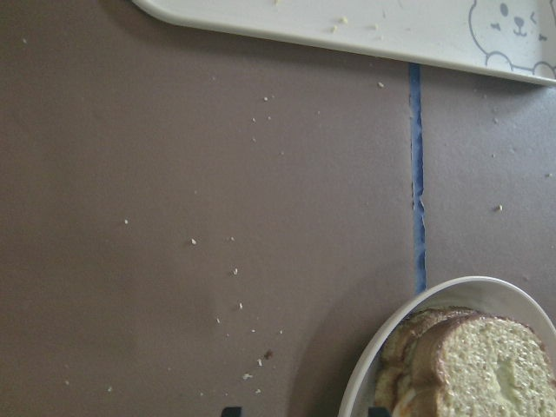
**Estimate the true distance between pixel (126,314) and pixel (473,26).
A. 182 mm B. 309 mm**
B. 309 mm

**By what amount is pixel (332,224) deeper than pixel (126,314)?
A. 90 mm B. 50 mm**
B. 50 mm

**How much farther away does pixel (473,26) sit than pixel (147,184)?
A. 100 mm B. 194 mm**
A. 100 mm

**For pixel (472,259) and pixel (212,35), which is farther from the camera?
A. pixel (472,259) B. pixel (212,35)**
A. pixel (472,259)

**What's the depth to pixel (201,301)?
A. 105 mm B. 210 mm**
B. 210 mm

